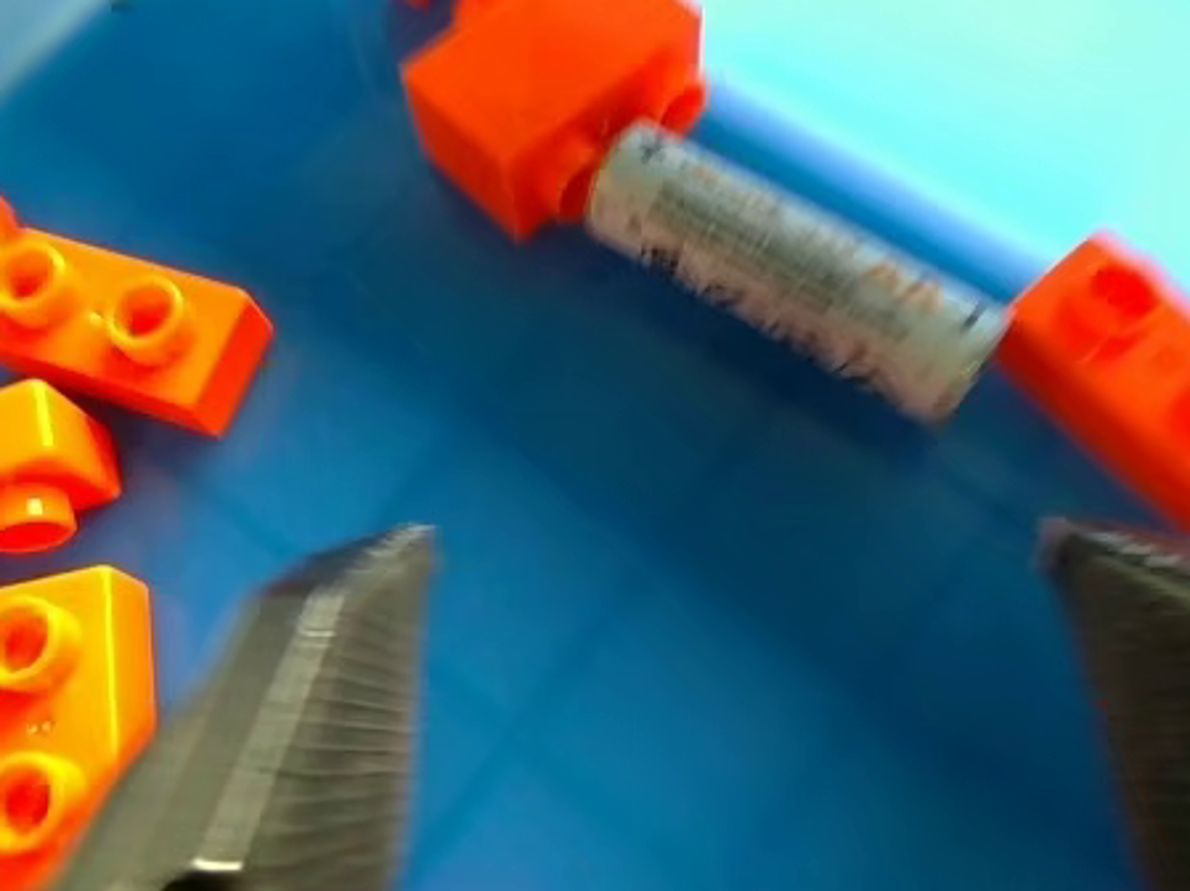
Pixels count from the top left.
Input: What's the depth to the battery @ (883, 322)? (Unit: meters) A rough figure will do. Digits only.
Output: 0.11
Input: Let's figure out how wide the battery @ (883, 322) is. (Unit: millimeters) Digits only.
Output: 15
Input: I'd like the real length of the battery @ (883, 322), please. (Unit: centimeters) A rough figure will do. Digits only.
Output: 5
